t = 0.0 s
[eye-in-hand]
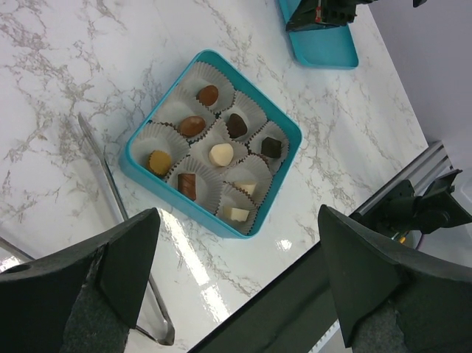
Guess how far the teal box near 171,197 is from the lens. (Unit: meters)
0.330m

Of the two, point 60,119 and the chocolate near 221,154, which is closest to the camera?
point 60,119

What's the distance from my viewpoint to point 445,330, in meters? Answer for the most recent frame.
0.060m

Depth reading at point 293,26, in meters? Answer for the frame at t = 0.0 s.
0.471m

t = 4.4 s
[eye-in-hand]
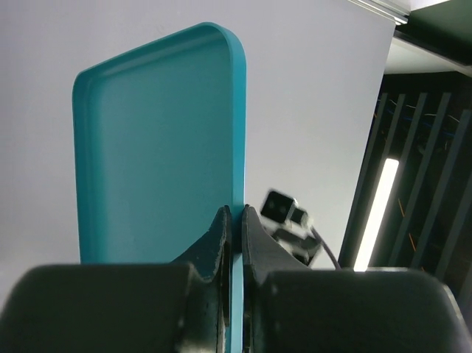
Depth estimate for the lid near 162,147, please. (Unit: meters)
0.211m

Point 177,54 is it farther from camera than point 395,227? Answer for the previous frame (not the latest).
nope

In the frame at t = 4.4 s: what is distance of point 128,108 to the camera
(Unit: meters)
0.235m

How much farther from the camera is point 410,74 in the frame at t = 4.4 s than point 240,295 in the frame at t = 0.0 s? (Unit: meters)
1.840m

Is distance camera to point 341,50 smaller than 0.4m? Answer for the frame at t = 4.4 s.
nope

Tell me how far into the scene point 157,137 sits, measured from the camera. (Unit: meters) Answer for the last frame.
0.213m

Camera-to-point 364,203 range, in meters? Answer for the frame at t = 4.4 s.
2.708m

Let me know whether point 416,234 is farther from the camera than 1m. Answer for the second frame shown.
yep

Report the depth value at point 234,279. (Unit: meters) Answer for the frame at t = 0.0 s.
0.391m

